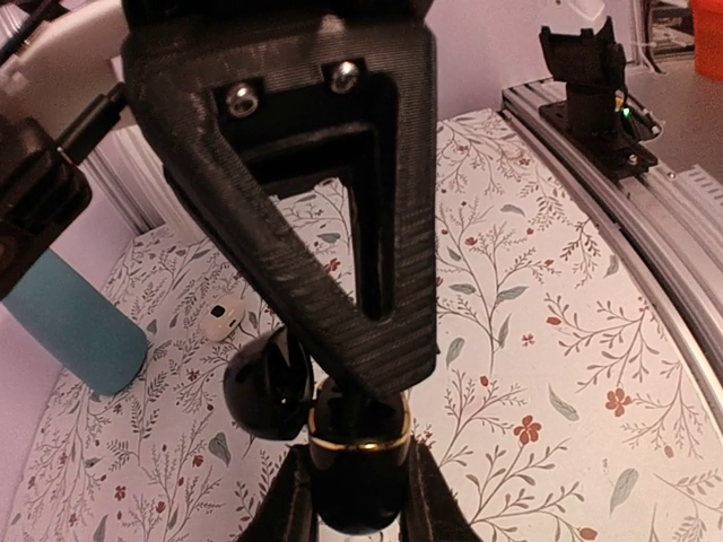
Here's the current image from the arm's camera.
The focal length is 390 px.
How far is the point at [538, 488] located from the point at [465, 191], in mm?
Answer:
Approximately 309 millimeters
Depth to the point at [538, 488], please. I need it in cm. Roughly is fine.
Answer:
Approximately 18 centimeters
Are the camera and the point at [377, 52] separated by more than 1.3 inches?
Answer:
Yes
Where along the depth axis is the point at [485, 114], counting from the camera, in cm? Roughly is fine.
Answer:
Approximately 53 centimeters
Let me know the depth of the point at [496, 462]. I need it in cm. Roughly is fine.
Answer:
Approximately 20 centimeters
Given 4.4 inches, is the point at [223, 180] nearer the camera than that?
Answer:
Yes
